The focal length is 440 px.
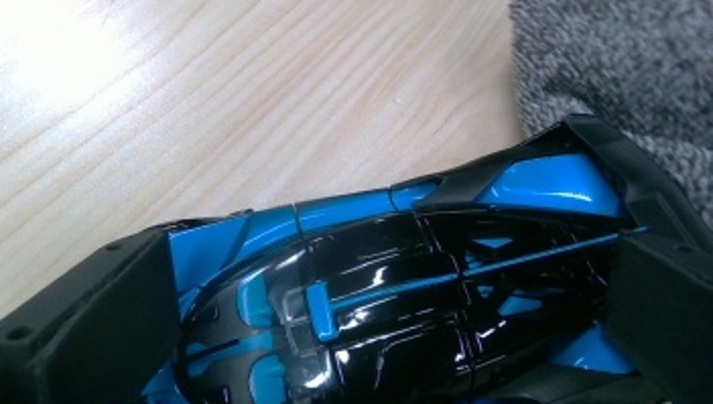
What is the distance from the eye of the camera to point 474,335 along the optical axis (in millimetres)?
86

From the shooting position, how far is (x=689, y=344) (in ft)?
0.21

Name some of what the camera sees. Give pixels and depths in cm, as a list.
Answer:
- blue toy car (393, 309): 8.5 cm

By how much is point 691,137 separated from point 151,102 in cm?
17.9

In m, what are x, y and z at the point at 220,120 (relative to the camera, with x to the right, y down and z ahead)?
(-0.046, -0.028, 0.149)

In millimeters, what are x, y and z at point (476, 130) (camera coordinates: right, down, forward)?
(41, -25, 155)

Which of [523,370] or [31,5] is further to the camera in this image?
[31,5]

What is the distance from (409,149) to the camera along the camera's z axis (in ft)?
0.49

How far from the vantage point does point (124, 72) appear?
15.8cm

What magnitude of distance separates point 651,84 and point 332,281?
0.12 metres

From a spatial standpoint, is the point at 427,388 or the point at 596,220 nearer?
the point at 427,388

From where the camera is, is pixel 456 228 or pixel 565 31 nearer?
pixel 456 228

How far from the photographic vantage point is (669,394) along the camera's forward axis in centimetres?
6.9

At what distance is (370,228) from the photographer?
0.10 m

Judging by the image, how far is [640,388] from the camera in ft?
0.28

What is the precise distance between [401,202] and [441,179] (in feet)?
0.04

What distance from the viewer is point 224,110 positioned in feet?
0.50

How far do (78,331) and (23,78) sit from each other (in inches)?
5.53
